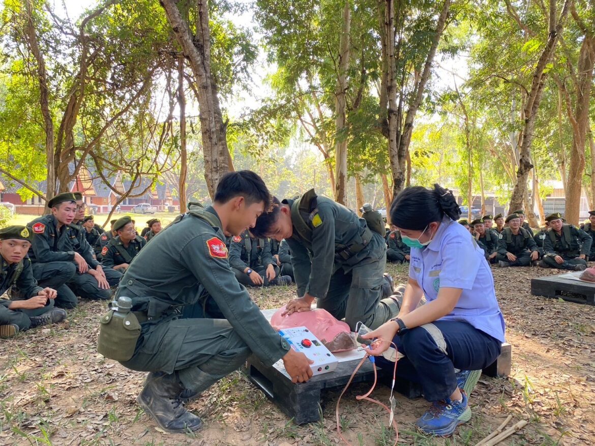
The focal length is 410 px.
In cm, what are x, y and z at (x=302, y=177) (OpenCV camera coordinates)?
(58, -542, 4891)

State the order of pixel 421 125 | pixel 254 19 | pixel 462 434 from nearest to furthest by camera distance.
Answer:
pixel 462 434 < pixel 254 19 < pixel 421 125

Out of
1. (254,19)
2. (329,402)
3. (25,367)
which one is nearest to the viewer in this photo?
(329,402)

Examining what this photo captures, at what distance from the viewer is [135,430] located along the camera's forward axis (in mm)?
2260

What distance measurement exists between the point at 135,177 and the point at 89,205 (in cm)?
2953

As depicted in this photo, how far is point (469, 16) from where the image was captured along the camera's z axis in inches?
390

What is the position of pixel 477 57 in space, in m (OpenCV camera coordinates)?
(5.34, -4.89, 12.08)

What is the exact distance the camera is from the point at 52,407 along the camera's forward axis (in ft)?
8.37

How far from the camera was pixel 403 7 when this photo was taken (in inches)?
309

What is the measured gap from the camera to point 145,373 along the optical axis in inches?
120

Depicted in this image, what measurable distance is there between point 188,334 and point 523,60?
10.6 metres

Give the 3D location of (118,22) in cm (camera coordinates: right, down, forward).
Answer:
(-391, -438, 893)

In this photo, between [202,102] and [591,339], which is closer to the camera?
[591,339]

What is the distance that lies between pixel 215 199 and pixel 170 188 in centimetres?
5280

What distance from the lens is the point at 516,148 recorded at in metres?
18.5

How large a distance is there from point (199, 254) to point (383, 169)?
999cm

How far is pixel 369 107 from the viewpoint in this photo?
28.2ft

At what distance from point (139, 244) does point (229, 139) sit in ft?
14.8

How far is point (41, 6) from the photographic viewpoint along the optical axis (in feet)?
27.5

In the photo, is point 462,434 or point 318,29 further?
point 318,29

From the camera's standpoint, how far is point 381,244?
370 centimetres

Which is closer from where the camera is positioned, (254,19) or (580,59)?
(254,19)

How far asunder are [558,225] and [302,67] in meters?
6.81
